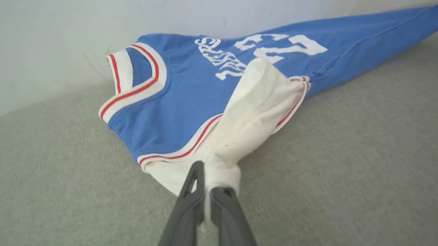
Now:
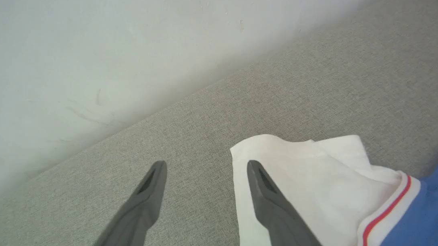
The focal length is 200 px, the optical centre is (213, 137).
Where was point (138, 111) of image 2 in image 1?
hidden
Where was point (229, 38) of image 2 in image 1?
[204, 23]
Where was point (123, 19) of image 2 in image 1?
out of view
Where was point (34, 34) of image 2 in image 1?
out of view
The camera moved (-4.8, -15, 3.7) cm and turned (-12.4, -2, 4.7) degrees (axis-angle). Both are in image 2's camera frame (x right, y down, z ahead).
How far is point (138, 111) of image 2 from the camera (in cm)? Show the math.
Match in image 1: hidden, so can't triangulate
Depth ≈ 34.3 cm
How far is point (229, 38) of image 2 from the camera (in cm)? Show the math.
Match in image 1: (204, 23)
Lens distortion: small
Corrected for the turn = (204, 23) rotated by (12.4, 2, -4.7) degrees = (197, -42)
Parallax in y = -42 - 38 = -80 px
Pixels from centre = -42 - 137 = -179 px
Depth = (focal length * move down - pixels from centre * move ahead) / parallax = (200 * (-15) - (-179) * 3.7) / (-80) = (-3000 - (-662.3)) / (-80) = -2337.7 / (-80) = 29.2 cm
